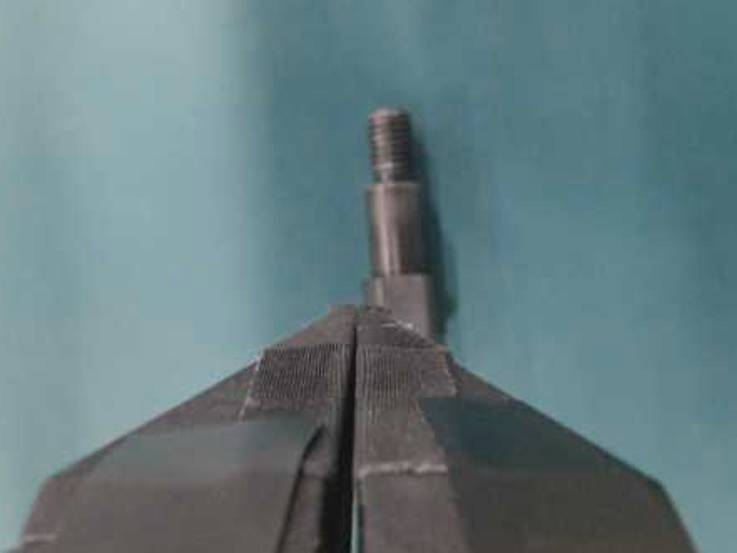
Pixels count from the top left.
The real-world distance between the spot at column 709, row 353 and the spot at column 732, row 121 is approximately 2.2 in.
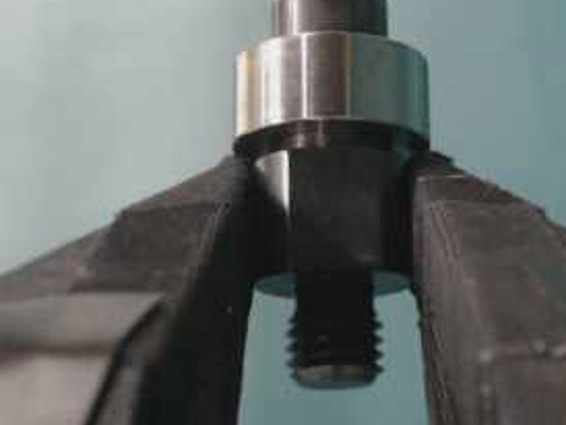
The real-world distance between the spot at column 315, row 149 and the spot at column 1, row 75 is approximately 11.6 in.
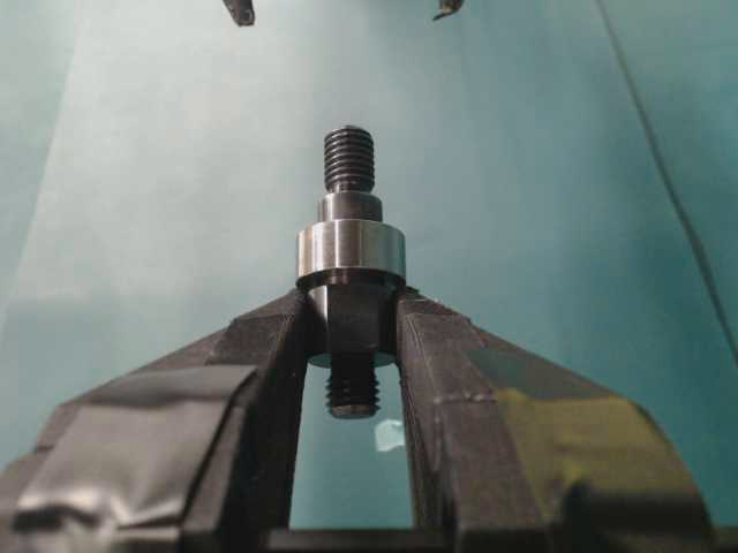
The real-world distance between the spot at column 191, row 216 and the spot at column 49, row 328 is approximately 3.5 in.
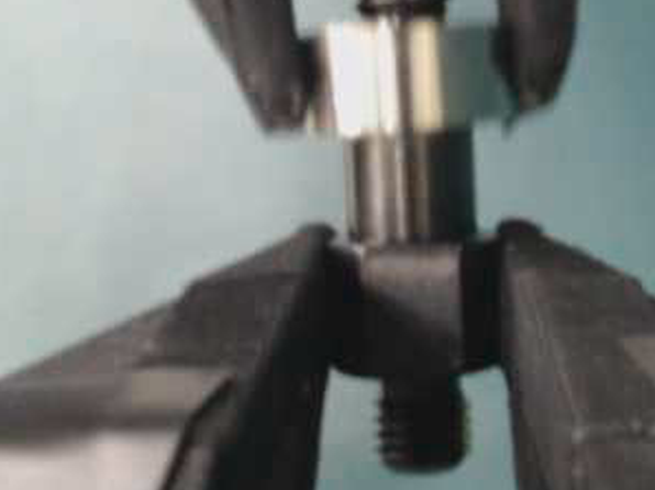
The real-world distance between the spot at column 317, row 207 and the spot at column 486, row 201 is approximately 2.1 in.
